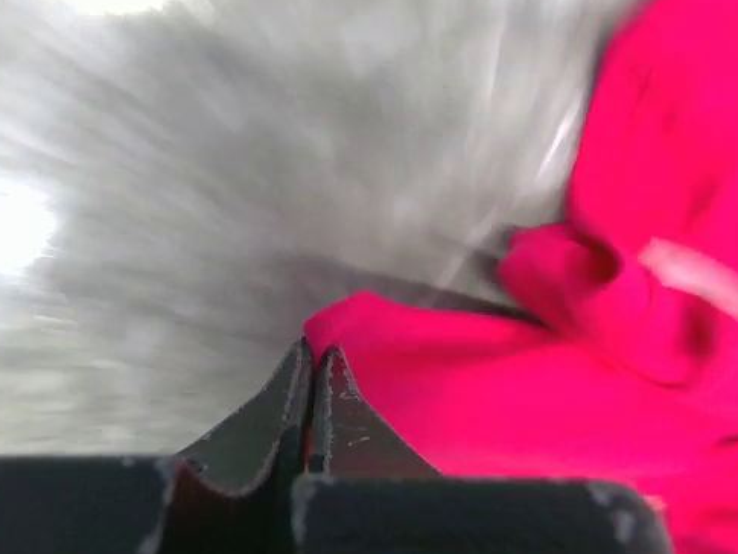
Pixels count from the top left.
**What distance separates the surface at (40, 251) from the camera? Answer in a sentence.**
In this image, the depth of the surface at (40, 251) is roughly 0.168 m.

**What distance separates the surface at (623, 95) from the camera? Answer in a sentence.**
In this image, the depth of the surface at (623, 95) is roughly 0.217 m.

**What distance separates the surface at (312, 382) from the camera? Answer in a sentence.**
In this image, the depth of the surface at (312, 382) is roughly 0.119 m.

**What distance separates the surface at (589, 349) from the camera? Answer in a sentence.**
In this image, the depth of the surface at (589, 349) is roughly 0.228 m.

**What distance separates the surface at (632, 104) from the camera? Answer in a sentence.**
In this image, the depth of the surface at (632, 104) is roughly 0.219 m.

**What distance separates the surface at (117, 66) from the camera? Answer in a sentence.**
In this image, the depth of the surface at (117, 66) is roughly 0.160 m.

